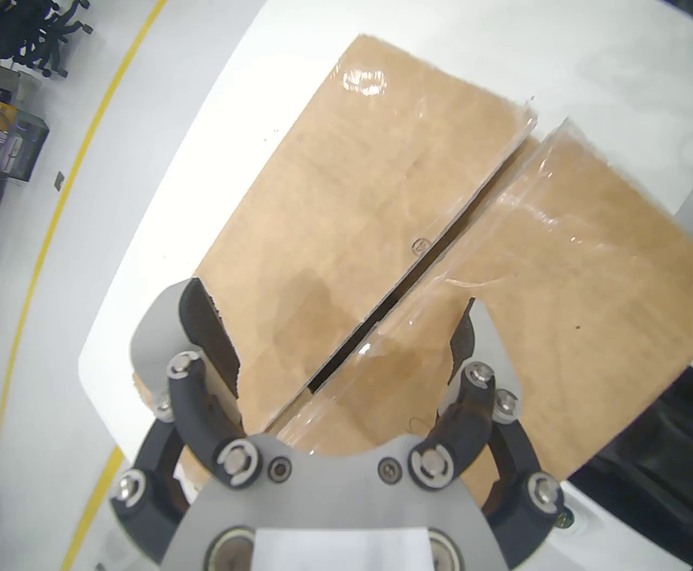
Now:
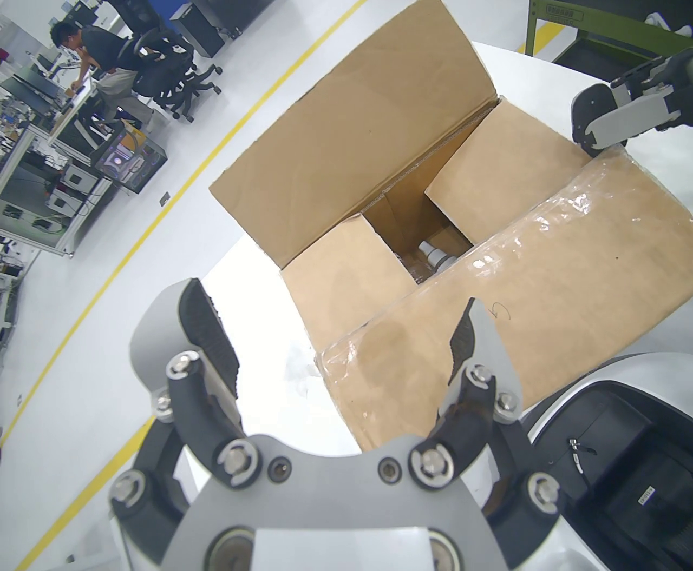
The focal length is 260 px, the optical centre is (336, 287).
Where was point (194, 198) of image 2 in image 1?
[92, 173]
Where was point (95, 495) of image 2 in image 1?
[99, 508]
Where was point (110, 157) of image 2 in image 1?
out of view
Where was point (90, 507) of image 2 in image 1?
[101, 517]
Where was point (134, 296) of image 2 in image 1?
[64, 304]
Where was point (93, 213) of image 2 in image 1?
out of view
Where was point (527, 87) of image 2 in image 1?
out of view
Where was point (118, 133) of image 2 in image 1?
out of view
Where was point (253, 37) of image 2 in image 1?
out of view
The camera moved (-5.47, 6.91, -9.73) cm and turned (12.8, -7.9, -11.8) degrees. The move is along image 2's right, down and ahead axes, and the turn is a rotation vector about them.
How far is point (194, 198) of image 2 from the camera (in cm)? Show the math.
In image 1: (92, 173)
Lens distortion: too large to triangulate
Depth by eye ≈ 188.0 cm
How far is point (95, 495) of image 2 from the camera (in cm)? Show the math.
In image 1: (99, 508)
Lens distortion: too large to triangulate
Depth by eye ≈ 140.5 cm
